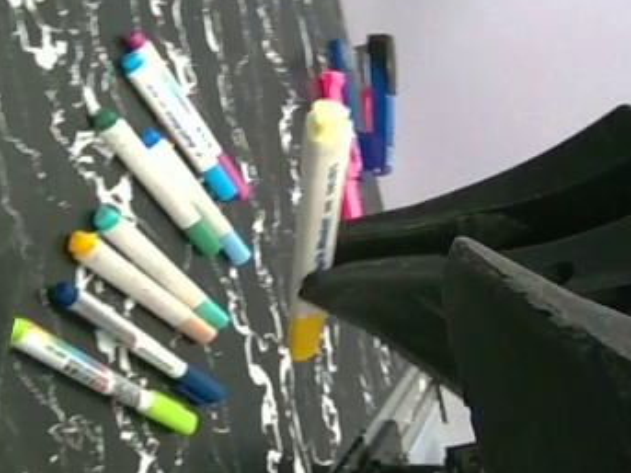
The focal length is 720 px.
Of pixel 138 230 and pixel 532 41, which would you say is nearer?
pixel 138 230

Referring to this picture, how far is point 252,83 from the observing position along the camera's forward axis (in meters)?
0.55

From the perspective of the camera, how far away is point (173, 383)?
0.39 meters

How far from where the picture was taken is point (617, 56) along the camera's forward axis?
0.77 meters

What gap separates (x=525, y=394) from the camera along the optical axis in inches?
4.40

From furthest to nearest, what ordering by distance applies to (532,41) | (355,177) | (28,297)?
(532,41)
(355,177)
(28,297)

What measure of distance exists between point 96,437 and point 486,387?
24.9 cm

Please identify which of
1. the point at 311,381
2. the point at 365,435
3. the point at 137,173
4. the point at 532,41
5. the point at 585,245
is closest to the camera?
the point at 585,245

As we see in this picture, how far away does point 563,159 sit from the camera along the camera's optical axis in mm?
248

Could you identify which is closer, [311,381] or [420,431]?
[311,381]

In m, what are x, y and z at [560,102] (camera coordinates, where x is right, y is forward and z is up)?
(0.261, 0.792, 0.145)

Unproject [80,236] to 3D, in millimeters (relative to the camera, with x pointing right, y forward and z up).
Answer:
(-109, 326, 0)

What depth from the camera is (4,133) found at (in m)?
0.30

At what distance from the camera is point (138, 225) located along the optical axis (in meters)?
0.38

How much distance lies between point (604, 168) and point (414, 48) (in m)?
0.62

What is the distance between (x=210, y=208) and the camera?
17.08 inches

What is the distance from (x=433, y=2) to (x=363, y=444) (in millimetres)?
482

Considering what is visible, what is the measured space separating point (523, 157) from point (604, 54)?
13.4 centimetres

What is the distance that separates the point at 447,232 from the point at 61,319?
17.6cm

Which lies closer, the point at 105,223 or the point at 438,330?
the point at 438,330

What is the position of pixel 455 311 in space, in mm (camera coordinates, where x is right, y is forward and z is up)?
(26, 145, -14)

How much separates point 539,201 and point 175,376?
0.721 feet

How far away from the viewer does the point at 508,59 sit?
0.80 metres
